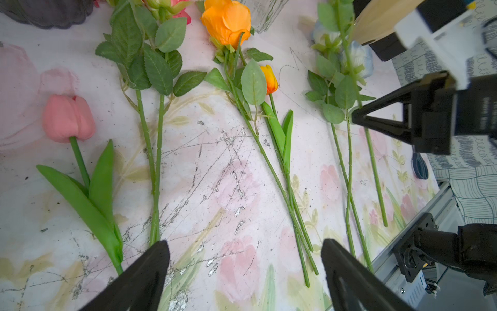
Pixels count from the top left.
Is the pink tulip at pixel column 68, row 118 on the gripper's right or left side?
left
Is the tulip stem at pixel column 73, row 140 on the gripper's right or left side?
left
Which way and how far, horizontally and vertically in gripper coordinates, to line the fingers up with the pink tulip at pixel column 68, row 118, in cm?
left: 16.4 cm, up: 4.1 cm
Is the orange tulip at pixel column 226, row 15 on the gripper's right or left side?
left
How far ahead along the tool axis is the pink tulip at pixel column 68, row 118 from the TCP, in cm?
9.5 cm
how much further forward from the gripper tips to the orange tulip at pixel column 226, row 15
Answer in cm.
22.1 cm
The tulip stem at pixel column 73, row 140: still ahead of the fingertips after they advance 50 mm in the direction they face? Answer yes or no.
yes
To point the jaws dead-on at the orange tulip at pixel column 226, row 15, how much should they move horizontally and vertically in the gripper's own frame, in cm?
left: 2.4 cm, up: 13.4 cm
